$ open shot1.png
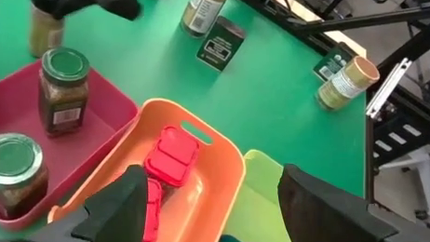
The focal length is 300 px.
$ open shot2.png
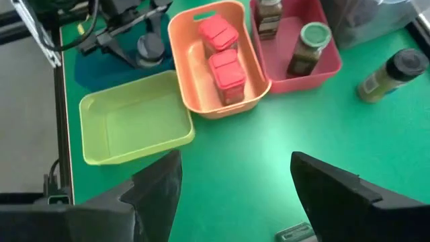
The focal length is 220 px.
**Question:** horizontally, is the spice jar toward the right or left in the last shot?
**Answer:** Right.

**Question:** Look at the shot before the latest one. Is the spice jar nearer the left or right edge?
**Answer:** Left.

